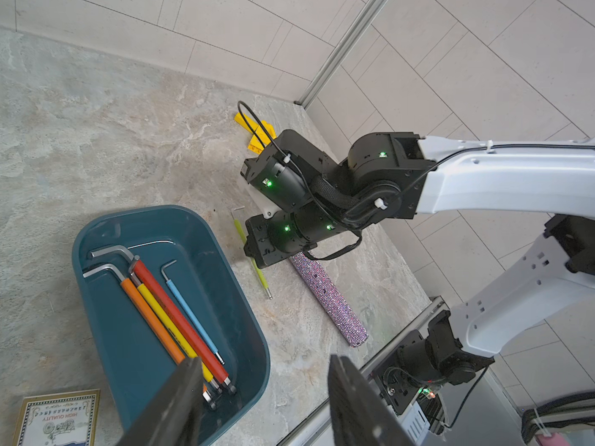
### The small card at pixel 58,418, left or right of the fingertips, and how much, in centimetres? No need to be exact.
left 18

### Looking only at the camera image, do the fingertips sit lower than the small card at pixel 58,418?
no

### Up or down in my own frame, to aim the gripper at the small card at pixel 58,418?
down

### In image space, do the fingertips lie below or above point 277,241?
below

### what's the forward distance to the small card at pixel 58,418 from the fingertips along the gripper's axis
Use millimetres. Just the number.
75

